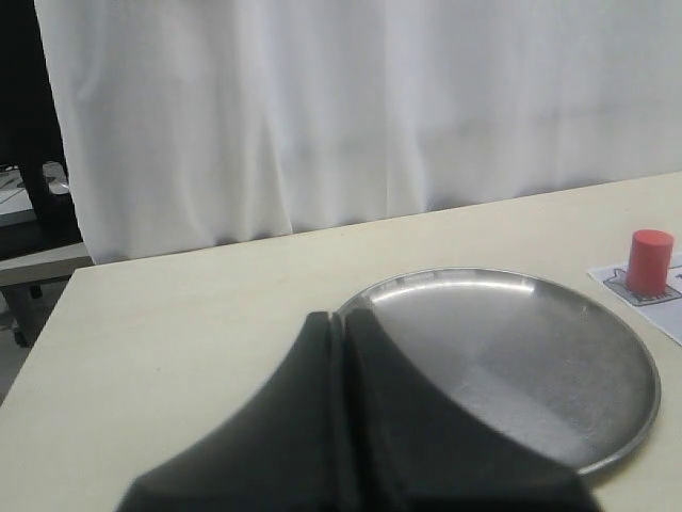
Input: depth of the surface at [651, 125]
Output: about 75.5 cm
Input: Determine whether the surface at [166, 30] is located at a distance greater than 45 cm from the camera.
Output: yes
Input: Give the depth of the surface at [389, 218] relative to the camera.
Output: about 73.0 cm
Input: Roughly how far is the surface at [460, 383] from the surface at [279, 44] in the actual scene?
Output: about 41.5 cm
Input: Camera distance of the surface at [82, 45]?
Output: about 56.3 cm
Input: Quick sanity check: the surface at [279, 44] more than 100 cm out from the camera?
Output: no
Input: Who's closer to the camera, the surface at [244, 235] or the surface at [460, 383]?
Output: the surface at [460, 383]
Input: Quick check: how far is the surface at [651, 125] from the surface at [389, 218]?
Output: about 39.8 cm
